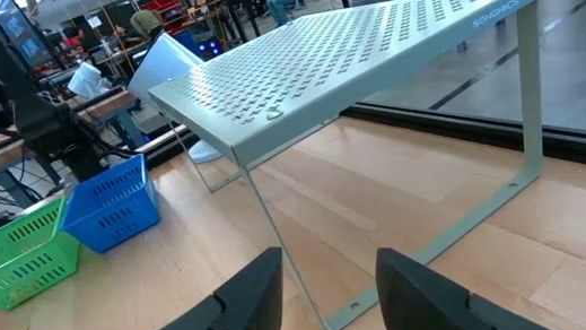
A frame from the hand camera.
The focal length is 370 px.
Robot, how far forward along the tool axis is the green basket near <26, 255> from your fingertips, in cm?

Around 26.8 cm to go.

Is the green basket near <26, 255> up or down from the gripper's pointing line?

Shift down.

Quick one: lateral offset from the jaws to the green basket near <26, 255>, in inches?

Approximately 12.7 in left.

